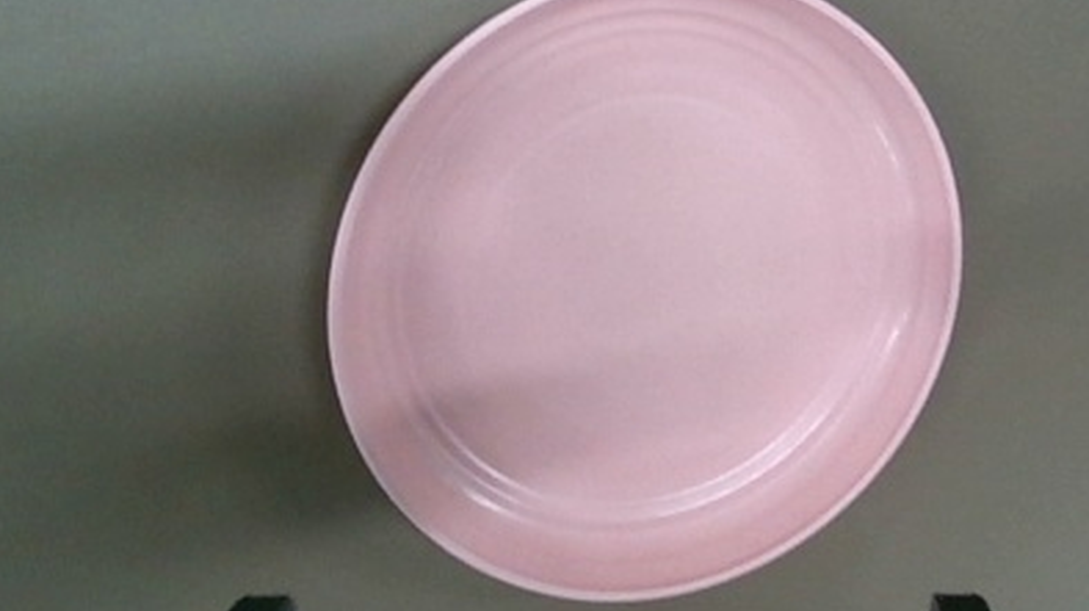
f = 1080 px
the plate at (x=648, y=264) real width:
19.5cm
